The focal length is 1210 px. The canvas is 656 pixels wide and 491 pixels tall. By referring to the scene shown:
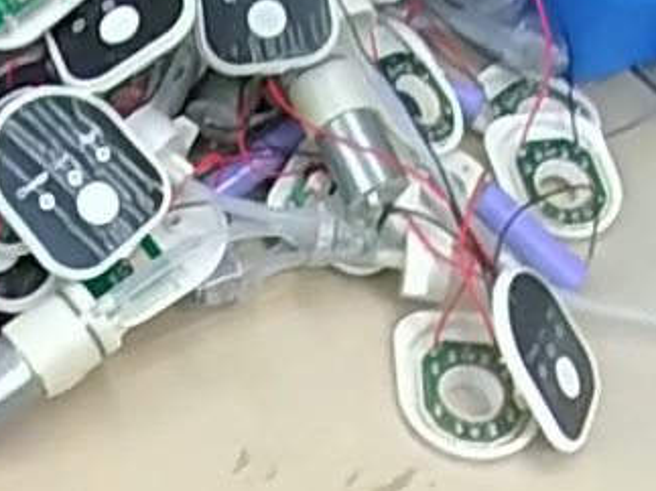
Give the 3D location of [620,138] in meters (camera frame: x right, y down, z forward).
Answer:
(0.124, -0.046, 0.522)

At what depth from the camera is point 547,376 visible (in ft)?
1.303

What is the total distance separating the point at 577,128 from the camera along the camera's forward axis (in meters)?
0.501

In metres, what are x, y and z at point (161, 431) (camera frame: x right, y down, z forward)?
(-0.053, 0.059, 0.386)

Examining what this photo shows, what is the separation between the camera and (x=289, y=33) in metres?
0.423

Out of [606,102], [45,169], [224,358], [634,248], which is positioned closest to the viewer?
[45,169]

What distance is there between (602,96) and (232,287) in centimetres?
20.6

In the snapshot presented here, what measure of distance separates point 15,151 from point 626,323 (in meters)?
0.225

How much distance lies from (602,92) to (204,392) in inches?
9.50

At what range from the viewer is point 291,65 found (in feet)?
1.398

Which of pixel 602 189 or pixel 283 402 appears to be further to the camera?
pixel 602 189

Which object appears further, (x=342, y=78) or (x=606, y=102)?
(x=606, y=102)

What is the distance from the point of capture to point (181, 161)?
16.38 inches

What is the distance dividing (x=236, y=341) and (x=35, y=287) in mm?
72

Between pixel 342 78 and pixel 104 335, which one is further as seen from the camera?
pixel 342 78

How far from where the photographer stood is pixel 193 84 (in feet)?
1.451

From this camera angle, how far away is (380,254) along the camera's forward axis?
43.4 cm

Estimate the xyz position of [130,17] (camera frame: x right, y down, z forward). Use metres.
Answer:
(-0.064, -0.074, 0.387)

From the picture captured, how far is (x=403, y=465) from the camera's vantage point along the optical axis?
394 millimetres

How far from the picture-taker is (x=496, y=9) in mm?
534

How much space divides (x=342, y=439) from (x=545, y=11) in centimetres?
21.7

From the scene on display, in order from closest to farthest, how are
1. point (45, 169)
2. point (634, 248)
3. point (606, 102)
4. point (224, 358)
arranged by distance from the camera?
point (45, 169) → point (224, 358) → point (634, 248) → point (606, 102)

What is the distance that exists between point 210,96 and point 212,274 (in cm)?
7.8
